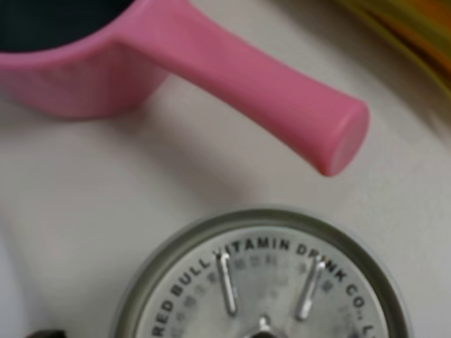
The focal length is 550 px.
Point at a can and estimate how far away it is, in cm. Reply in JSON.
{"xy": [262, 315], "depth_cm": 10.8}
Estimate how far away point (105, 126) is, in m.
0.193
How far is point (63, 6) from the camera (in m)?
0.192
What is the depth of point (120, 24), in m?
0.143
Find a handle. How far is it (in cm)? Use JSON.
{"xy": [322, 122], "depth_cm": 12.6}
